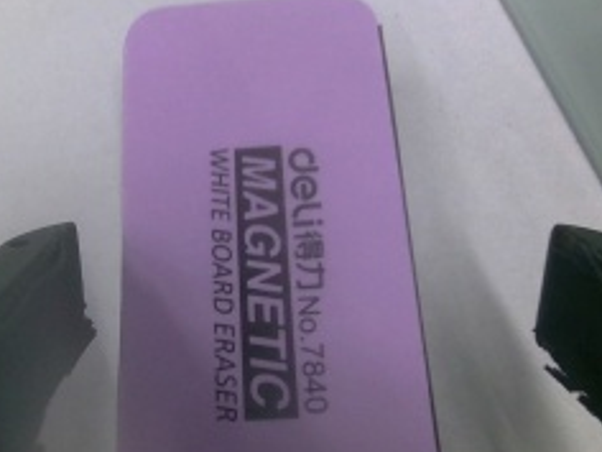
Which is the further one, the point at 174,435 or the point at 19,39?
the point at 19,39

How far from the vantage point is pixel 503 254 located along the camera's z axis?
12.4 cm

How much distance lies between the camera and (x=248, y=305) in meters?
0.092

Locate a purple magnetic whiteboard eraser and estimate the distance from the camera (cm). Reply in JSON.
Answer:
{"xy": [269, 279], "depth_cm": 9.3}

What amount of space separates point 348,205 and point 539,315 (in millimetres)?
35

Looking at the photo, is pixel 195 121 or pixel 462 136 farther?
pixel 462 136

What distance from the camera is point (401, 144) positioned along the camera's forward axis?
0.131m

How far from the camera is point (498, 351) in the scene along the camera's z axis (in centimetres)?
11.8

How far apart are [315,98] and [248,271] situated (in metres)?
0.034

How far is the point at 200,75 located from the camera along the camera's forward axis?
4.08 inches

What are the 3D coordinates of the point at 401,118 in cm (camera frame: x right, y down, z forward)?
(2.3, -2.5, 13.2)

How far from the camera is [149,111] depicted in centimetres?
10.2

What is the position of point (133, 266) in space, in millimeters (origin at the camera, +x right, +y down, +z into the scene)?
(-29, 7, 94)

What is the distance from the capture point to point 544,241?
0.410 ft

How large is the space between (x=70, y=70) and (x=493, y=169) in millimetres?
105

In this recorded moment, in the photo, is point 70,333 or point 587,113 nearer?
point 70,333

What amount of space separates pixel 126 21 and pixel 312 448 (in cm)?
11.2

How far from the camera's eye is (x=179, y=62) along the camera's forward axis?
10.4 centimetres
